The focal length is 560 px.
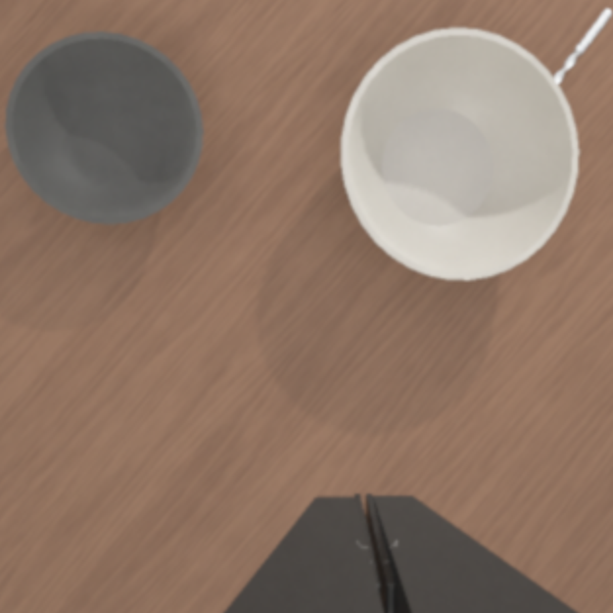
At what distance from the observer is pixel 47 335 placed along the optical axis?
28.3 cm

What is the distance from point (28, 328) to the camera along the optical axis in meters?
0.281

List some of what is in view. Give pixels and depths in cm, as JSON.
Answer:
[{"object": "bowl", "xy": [104, 128], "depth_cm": 27.3}]

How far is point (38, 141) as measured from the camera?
0.262 metres

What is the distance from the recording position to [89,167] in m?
0.274

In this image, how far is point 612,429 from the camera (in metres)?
0.321

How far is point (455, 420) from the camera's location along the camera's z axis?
31.0 cm

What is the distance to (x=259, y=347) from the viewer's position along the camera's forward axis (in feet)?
0.966
